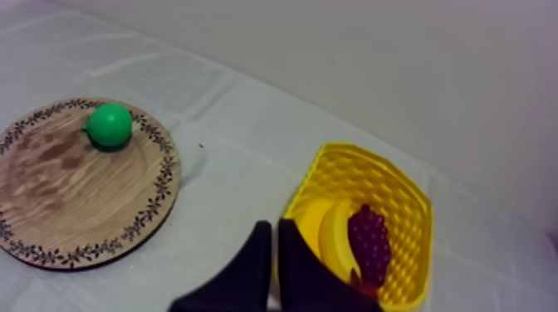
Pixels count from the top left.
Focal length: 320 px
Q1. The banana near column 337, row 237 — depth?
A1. Around 15.8in.

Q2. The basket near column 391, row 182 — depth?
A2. Around 17.4in.

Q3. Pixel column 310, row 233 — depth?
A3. Around 16.9in.

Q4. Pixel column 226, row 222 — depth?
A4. Around 15.8in.

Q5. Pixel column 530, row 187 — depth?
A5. Around 23.9in.

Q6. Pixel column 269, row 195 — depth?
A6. Around 18.1in.

